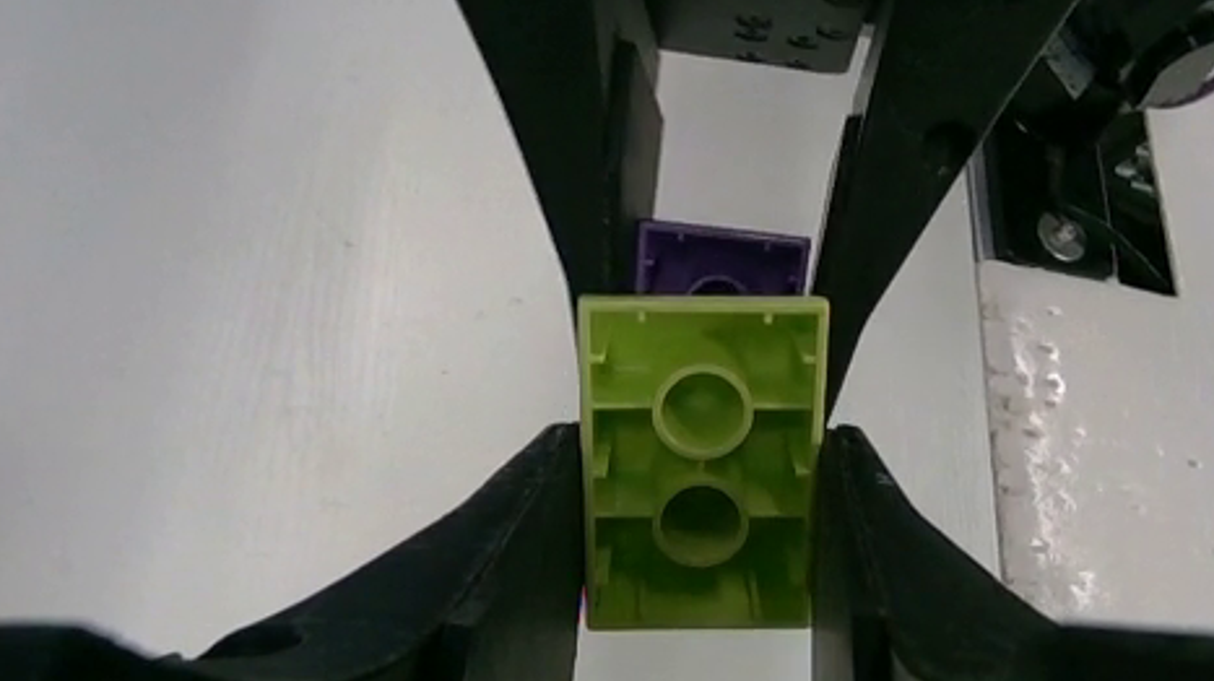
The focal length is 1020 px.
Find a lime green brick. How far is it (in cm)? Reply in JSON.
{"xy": [700, 385], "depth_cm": 13.0}
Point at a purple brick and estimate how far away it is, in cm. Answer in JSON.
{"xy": [684, 258], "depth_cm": 16.8}
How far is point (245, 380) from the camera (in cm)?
36.2
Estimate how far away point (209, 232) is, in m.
0.376
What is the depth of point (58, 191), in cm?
36.2
